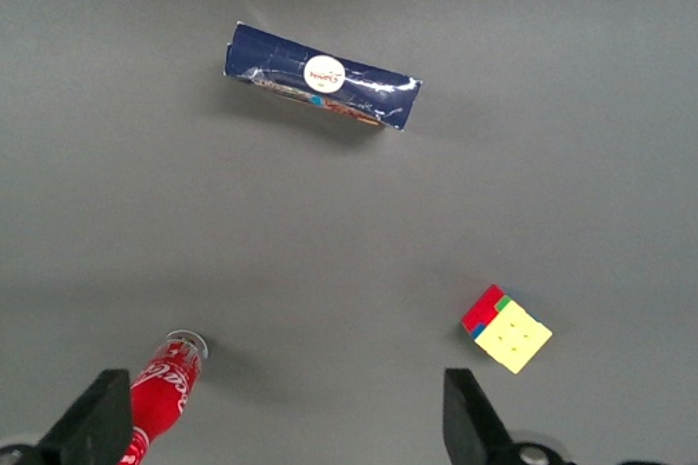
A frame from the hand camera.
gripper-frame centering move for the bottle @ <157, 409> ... 12.7 cm left, 16.6 cm down
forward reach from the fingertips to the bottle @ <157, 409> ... 27.9 cm
